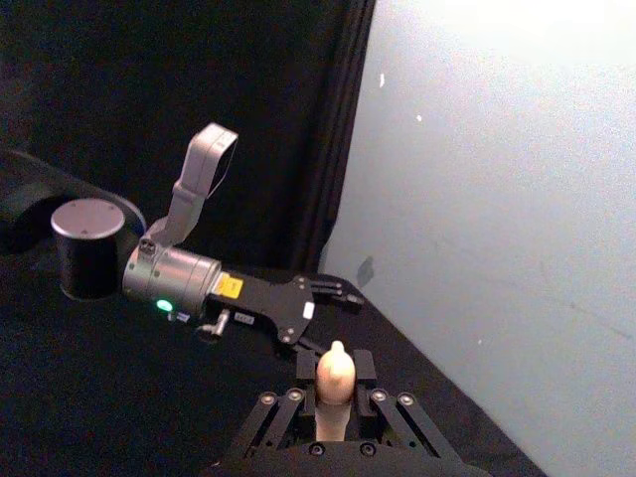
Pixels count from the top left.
- Point (x=164, y=227) from point (x=87, y=458), distance? Answer in centimeters.
= 20.4
- Report the point-to-point distance between point (x=362, y=339) and point (x=519, y=151). Answer in centimeters.
= 35.7
- How far is point (x=87, y=458) from where the picture was taken? Answer in centimeters.
= 32.3
- Could you estimate how far point (x=278, y=222) is from the camera? Answer in centimeters.
= 101.2
